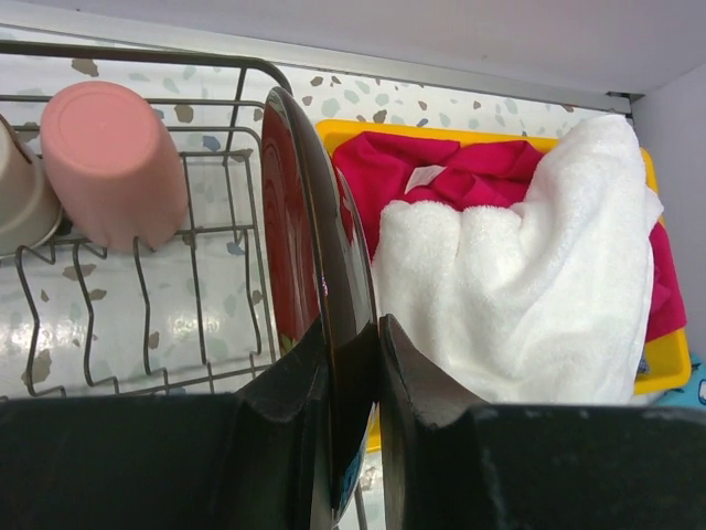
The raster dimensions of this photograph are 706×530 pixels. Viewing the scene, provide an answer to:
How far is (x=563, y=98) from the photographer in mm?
535

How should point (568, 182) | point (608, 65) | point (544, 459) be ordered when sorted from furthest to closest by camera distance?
point (608, 65), point (568, 182), point (544, 459)

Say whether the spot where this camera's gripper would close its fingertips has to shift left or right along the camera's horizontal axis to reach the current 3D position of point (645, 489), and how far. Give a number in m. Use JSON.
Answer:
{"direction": "right", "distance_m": 0.021}

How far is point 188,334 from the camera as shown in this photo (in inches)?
13.05

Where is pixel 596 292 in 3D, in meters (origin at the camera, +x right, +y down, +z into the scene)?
(0.182, 0.016, 0.334)

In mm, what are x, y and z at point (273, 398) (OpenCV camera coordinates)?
(-16, 23, 78)

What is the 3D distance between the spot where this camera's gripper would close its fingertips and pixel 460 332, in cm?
17.6

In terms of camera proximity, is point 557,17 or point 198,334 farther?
point 557,17

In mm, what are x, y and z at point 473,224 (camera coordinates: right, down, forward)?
(76, -32, 295)

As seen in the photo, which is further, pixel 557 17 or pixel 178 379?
pixel 557 17

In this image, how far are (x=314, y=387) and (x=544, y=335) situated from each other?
10.96 inches

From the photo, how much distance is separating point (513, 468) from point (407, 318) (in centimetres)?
28.1

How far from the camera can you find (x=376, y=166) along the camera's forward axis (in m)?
0.340

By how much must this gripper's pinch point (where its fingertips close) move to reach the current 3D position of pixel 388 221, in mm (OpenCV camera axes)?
(20, -52, 147)

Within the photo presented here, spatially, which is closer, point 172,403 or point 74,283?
point 172,403

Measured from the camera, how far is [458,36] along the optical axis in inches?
17.07

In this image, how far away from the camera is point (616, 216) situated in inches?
13.22

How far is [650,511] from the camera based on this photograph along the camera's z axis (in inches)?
1.13

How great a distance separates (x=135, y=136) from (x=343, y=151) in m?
0.161

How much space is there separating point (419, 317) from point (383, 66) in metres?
0.275

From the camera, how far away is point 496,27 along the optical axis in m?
0.423

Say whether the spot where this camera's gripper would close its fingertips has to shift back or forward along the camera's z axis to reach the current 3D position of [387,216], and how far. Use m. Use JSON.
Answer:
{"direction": "forward", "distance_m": 0.147}

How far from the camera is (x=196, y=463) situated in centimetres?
3.1

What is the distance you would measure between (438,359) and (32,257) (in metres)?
0.296

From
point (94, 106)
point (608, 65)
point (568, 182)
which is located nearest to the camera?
point (94, 106)

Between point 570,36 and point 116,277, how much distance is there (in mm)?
487

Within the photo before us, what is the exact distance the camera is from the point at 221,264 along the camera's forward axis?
34.8cm
